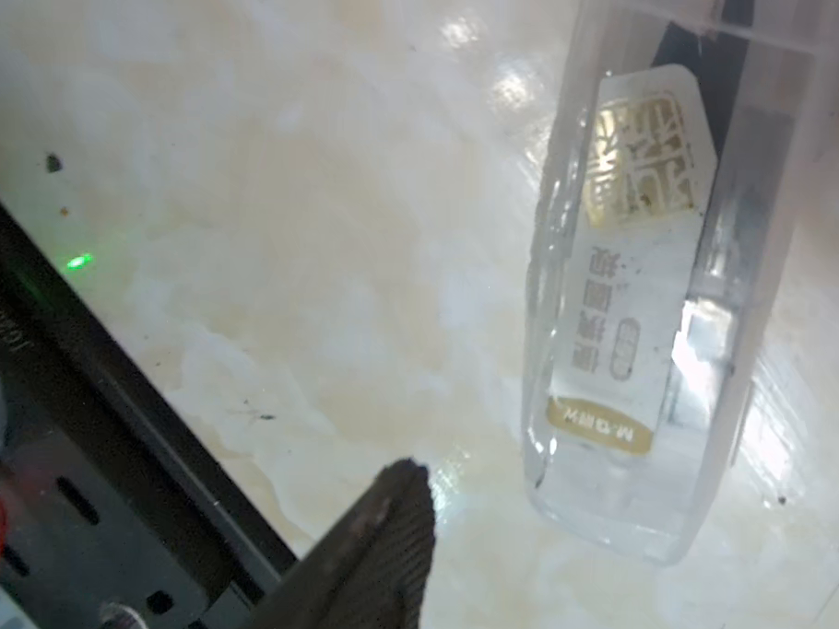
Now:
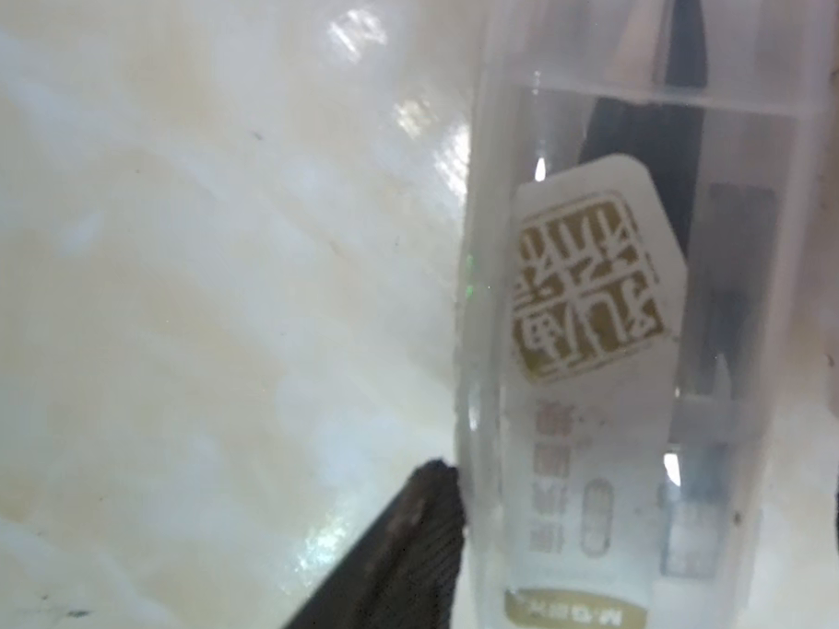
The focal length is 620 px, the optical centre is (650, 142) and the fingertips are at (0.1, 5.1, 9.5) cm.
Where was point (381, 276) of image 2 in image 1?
[494, 159]
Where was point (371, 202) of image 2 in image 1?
[490, 99]
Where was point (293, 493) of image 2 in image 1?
[422, 332]
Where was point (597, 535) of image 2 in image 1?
[623, 363]
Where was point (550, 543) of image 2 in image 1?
[587, 363]
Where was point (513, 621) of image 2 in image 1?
[550, 422]
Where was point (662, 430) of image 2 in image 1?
[683, 285]
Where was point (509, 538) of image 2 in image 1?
[557, 354]
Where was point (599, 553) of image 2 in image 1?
[623, 378]
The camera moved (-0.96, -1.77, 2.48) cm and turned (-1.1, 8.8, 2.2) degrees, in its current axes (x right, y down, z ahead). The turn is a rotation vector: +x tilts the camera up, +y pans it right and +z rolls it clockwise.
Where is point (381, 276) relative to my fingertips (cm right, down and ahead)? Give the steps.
Match in image 1: (494, 159)
Lens distortion: small
Without the rotation = (494, 159) rotated by (1.1, -8.8, -2.2) degrees = (389, 156)
Disparity in y = 156 - 276 = -120 px
Pixels from centre = 156 - 142 = 14 px
Depth = (focal length * move down - pixels from centre * move ahead) / disparity = (620 * (-1.77) - 14 * 2.48) / (-120) = (-1097.4 - 34.72) / (-120) = -1132.12 / (-120) = 9.4 cm
Right of the camera = (x - centre x) * depth / focal length = (381 - 650) * 9.4 / 620 = -4.1 cm
Down from the camera = (y - centre y) * depth / focal length = (276 - 142) * 9.4 / 620 = 2.0 cm
Offset = (right, down, depth) - fingertips = (-4.1, 2.0, 9.4) - (0.1, 5.1, 9.5) = (-4.2, -3.1, -0.1) cm
Between the fingers? no
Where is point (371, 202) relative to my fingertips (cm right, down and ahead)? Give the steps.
Match in image 1: (490, 99)
Lens distortion: small
Without the rotation = (490, 99) rotated by (1.1, -8.8, -2.2) degrees = (381, 93)
Disparity in y = 93 - 202 = -109 px
Pixels from centre = 93 - 142 = -49 px
Depth = (focal length * move down - pixels from centre * move ahead) / disparity = (620 * (-1.77) - (-49) * 2.48) / (-109) = (-1097.4 - (-121.52)) / (-109) = -975.88 / (-109) = 9.0 cm
Right of the camera = (x - centre x) * depth / focal length = (371 - 650) * 9.0 / 620 = -4.0 cm
Down from the camera = (y - centre y) * depth / focal length = (202 - 142) * 9.0 / 620 = 0.9 cm
Offset = (right, down, depth) - fingertips = (-4.0, 0.9, 9.0) - (0.1, 5.1, 9.5) = (-4.1, -4.2, -0.5) cm
Between the fingers? no
